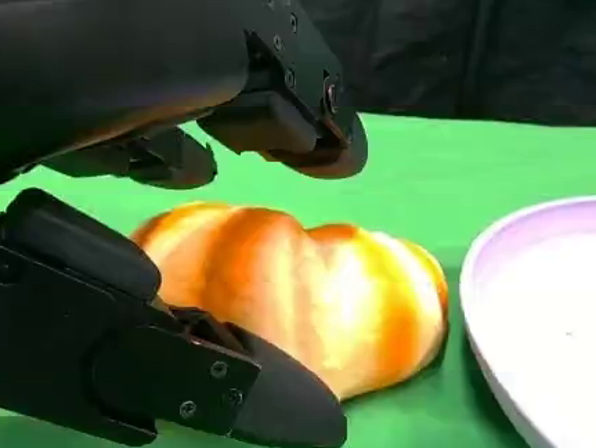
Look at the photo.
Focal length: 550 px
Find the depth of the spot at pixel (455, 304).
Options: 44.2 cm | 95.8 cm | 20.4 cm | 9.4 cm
20.4 cm
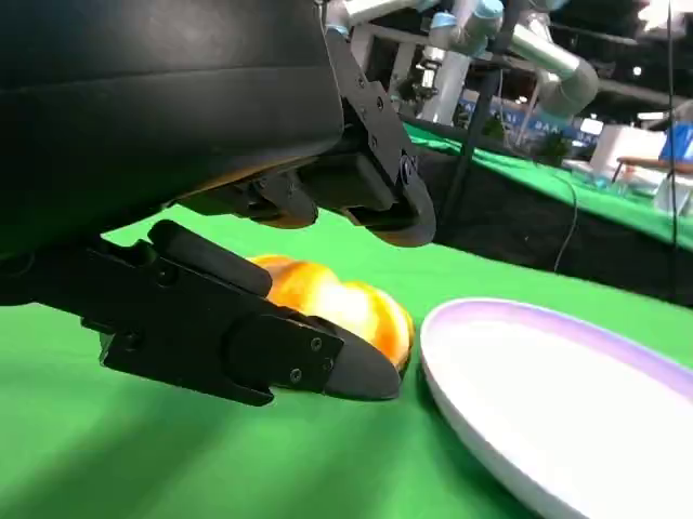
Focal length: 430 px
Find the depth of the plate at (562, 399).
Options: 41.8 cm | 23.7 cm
23.7 cm
